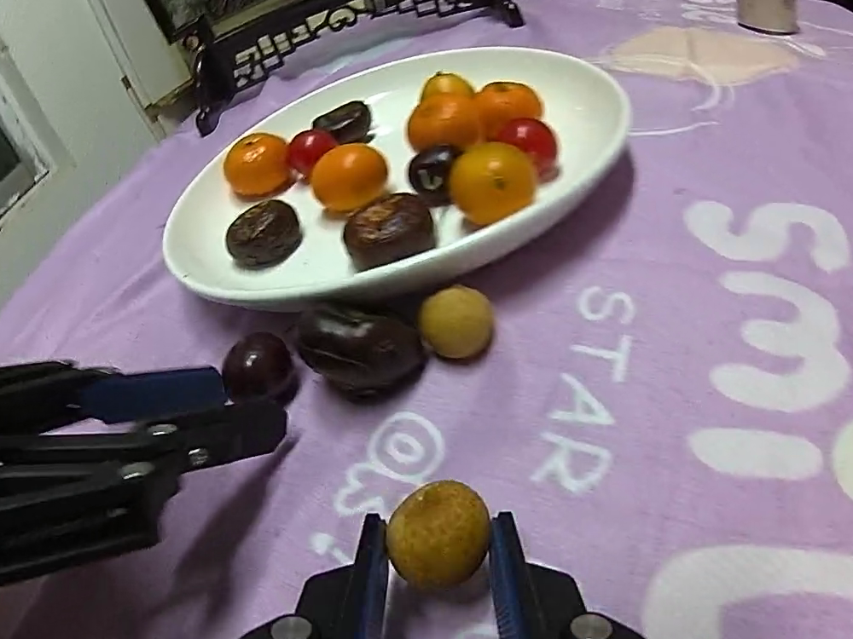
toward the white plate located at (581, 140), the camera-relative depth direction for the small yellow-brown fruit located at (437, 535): farther
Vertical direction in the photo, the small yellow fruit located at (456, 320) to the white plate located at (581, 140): up.
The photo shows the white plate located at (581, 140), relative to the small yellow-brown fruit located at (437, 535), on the right.
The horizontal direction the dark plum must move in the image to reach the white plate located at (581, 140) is right.
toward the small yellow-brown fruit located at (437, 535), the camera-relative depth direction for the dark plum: closer
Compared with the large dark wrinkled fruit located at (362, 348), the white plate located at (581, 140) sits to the right in the photo.
